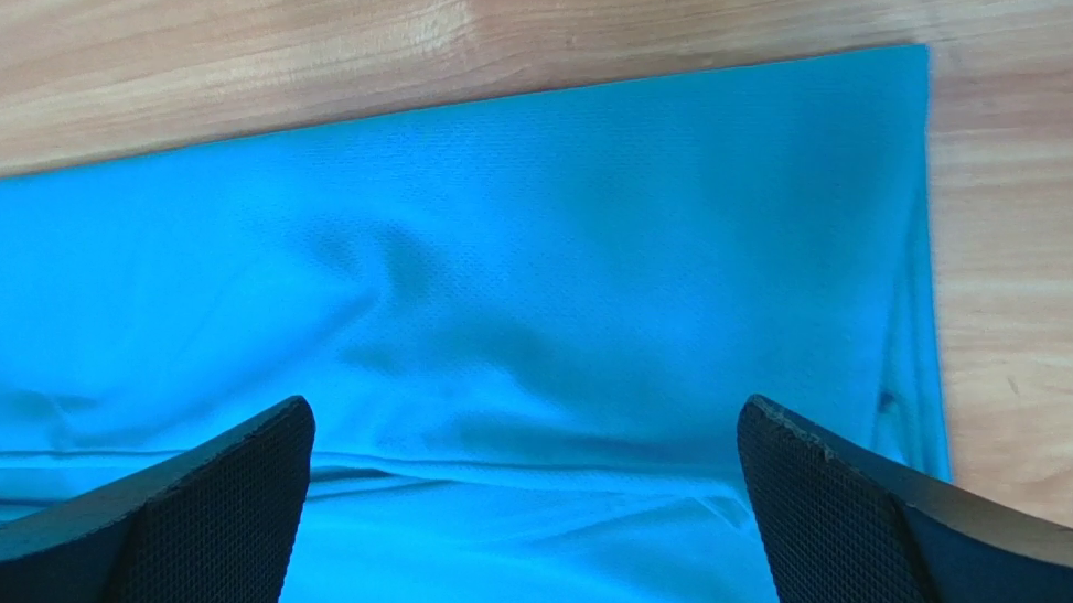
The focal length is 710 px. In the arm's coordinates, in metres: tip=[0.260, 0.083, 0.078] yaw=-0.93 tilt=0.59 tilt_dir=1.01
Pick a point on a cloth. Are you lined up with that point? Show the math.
Cloth: pixel (524, 272)
Where the gripper would land: (583, 308)
Offset right in the picture ≈ -0.018 m
Offset up in the picture ≈ 0.010 m
Picture right, in the arm's axes = (cos(yaw), sin(yaw)) = (cos(-0.93), sin(-0.93)) = (0.598, -0.802)
Picture up, in the arm's axes = (-sin(yaw), cos(yaw)) = (0.802, 0.598)
Move = offset right × picture right + offset up × picture up = -0.018 × (0.598, -0.802) + 0.010 × (0.802, 0.598) = (-0.003, 0.020) m
New position = tip + move = (0.260, 0.083) + (-0.003, 0.020) = (0.257, 0.103) m
Distance to move = √((-0.003)² + 0.020²) = 0.02022 m
Lined up (within 0.02 m)? 0.02022 ≥ 0.02, so no
